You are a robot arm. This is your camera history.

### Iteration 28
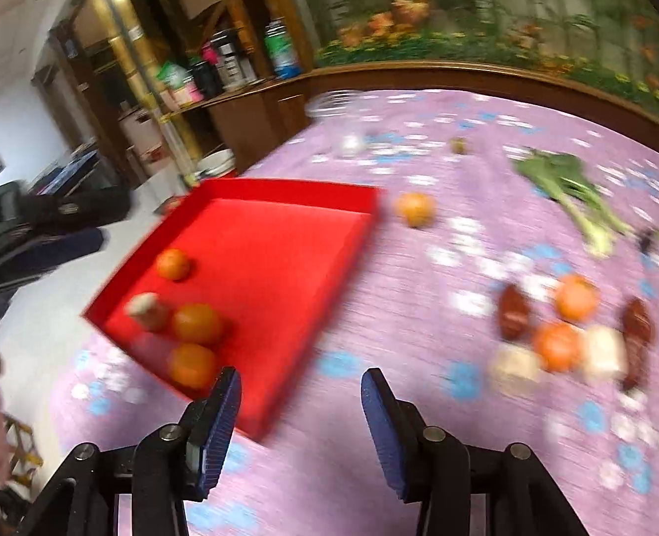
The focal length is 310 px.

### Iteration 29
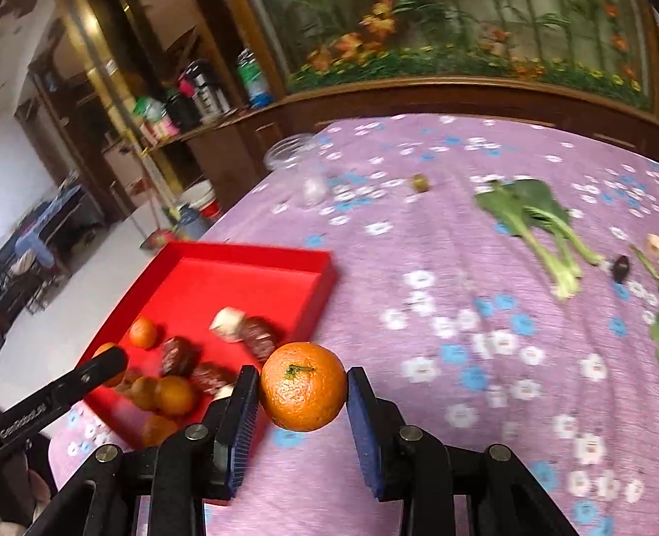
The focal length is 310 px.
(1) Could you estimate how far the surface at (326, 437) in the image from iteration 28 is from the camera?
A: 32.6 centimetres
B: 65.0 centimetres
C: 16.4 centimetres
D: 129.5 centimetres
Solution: C

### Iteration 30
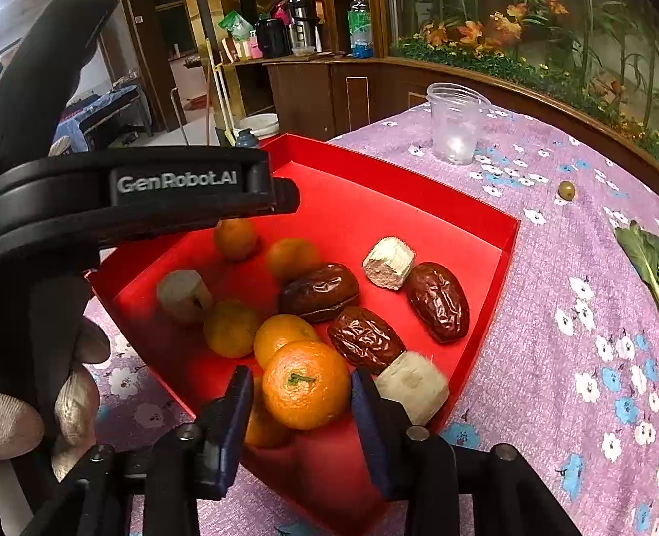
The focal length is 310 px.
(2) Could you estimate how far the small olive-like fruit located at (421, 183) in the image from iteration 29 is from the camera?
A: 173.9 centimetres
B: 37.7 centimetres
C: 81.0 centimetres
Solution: B
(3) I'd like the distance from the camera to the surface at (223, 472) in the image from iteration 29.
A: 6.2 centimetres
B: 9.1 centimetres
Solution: A
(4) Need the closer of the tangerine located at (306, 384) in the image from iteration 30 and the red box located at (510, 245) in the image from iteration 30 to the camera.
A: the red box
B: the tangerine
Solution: B
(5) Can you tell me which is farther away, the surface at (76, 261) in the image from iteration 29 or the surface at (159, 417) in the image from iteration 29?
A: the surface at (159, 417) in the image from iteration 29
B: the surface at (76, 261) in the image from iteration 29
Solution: B
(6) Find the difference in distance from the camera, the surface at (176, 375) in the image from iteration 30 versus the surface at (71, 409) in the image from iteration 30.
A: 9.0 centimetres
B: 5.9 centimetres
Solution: A
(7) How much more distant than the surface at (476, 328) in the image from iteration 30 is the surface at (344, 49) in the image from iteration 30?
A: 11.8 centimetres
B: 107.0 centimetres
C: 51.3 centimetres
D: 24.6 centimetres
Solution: B
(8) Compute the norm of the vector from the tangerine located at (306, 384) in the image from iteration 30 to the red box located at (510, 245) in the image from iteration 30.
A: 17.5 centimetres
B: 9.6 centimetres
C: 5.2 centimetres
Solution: A
